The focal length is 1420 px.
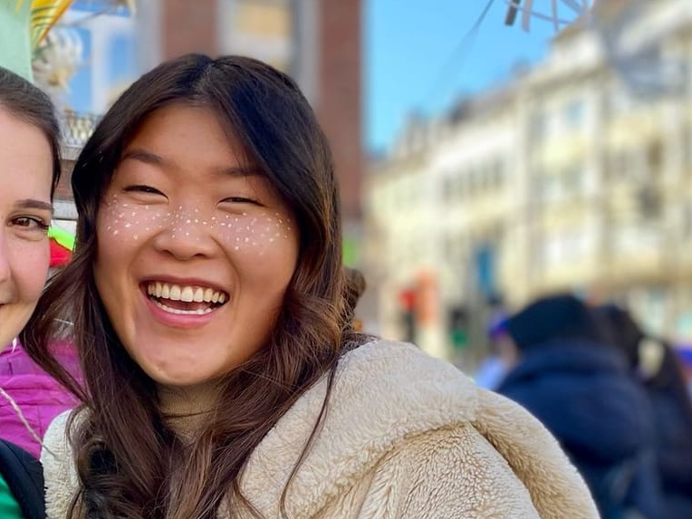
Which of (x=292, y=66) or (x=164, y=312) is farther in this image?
(x=292, y=66)

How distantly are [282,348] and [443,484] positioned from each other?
1.04 ft

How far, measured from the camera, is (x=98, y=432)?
6.73 ft

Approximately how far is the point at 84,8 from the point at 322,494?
1.36 meters

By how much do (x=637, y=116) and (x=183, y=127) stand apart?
52838mm

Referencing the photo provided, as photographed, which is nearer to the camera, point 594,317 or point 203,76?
point 203,76

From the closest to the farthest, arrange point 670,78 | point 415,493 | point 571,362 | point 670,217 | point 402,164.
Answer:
point 415,493 < point 571,362 < point 670,78 < point 670,217 < point 402,164

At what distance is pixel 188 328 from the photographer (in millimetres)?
1986

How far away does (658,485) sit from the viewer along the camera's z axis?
5.20 meters

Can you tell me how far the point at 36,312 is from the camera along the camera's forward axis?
2143mm

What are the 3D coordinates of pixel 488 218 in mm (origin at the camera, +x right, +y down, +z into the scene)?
(6613, -1907, 66791)

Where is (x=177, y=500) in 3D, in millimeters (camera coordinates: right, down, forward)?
(-226, 324, 1899)

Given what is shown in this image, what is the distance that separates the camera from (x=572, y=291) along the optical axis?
223 inches

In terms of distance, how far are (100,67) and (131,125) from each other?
134 centimetres

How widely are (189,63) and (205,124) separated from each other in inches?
3.9

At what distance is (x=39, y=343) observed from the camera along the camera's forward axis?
87.0 inches

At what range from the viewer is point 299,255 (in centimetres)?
203

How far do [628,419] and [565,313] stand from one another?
441 millimetres

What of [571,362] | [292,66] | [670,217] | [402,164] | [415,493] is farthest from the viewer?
[402,164]

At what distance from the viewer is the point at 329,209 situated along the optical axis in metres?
2.02

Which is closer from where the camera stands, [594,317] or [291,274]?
[291,274]

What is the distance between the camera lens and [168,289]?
1.99 meters

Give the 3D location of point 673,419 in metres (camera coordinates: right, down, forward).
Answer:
(1.24, 0.61, 5.49)
